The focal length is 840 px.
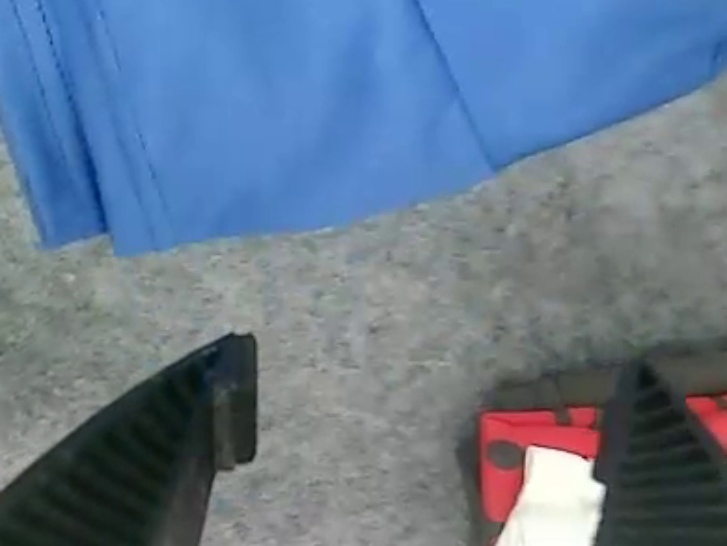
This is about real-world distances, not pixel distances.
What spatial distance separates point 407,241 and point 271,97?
0.06 metres

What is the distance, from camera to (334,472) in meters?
0.27

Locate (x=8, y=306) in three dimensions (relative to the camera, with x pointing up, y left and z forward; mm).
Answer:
(-9, 98, 228)

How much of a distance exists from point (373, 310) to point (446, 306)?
0.070 ft

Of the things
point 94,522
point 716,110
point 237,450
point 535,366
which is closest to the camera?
point 94,522

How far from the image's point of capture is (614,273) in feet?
0.82

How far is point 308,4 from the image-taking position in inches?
7.56

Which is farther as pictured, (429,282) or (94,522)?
(429,282)

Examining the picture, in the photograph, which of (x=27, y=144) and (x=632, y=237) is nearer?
(x=27, y=144)

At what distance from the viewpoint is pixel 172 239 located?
0.21 metres

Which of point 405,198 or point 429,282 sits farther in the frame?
point 429,282

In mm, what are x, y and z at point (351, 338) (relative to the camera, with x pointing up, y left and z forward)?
(-19, 4, 248)

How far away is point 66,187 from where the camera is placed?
20.7 cm

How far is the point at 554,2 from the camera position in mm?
197

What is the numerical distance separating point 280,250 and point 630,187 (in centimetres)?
10.0

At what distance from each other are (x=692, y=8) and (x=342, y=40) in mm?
80

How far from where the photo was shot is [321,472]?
0.27 m

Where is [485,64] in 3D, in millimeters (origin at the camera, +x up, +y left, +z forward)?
(50, -29, 203)

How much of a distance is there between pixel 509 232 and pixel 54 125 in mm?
126

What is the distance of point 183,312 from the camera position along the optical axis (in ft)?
0.78

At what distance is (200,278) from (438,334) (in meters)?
0.07

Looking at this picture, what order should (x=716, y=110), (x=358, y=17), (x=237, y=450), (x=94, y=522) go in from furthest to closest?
1. (x=716, y=110)
2. (x=358, y=17)
3. (x=237, y=450)
4. (x=94, y=522)

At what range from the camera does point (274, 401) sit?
0.834 feet
